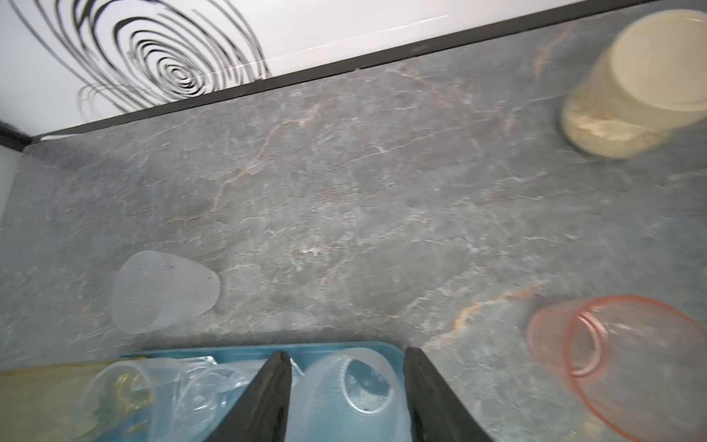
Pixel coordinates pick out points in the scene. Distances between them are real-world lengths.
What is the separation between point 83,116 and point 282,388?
26.22 inches

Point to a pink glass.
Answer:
(612, 355)

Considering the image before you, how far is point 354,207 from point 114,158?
42.2 centimetres

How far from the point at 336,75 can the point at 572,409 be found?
40.6 cm

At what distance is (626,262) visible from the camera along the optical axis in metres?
0.213

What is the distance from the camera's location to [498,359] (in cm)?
22.0

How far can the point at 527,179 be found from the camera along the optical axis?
0.813ft

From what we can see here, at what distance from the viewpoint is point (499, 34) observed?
30.2 cm

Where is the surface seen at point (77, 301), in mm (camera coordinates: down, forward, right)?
(113, 360, -390)

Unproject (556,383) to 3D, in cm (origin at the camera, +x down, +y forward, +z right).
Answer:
(12.9, 20.7, 17.7)

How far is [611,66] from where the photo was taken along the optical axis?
7.26 inches

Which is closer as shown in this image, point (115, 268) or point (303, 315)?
point (303, 315)

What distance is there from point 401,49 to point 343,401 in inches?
15.78

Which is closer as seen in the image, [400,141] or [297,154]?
[400,141]

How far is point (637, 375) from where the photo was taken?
195mm

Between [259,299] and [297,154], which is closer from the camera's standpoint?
[259,299]

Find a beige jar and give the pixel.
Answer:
(643,87)

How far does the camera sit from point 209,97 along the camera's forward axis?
1.349ft

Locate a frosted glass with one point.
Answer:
(355, 386)

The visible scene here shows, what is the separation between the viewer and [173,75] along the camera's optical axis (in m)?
0.398
